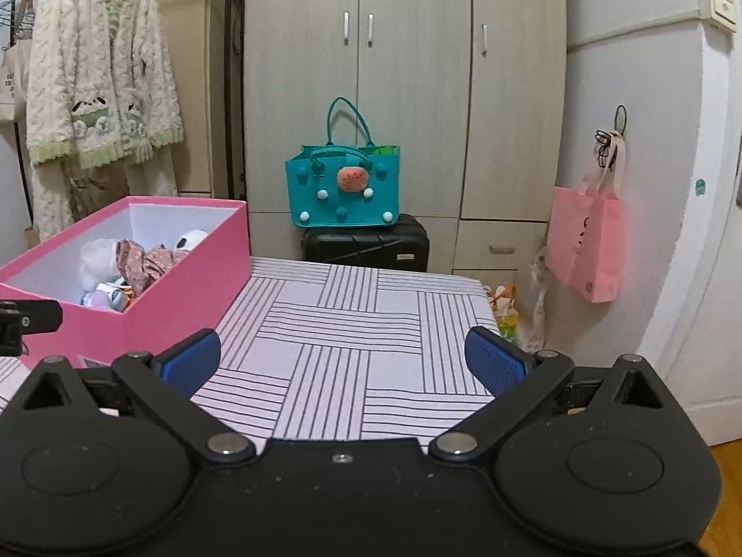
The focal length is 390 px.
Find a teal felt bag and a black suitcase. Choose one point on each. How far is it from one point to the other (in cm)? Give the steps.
Teal felt bag: at (339, 186), depth ≈ 97.5 cm
Black suitcase: at (402, 244), depth ≈ 102.3 cm
Offset in the image plane ≈ 22.3 cm
Depth offset = 102.3 - 97.5 = 4.8 cm
Straight-line distance = √(offset in the image plane² + depth offset²) = √(22.3² + 4.8²) = 22.8 cm
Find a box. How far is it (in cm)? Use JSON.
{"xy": [201, 287], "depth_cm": 37.4}
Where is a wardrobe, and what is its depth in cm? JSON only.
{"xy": [420, 3], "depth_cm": 96.9}
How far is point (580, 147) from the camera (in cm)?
100.9
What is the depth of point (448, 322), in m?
0.437
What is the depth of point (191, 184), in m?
1.319
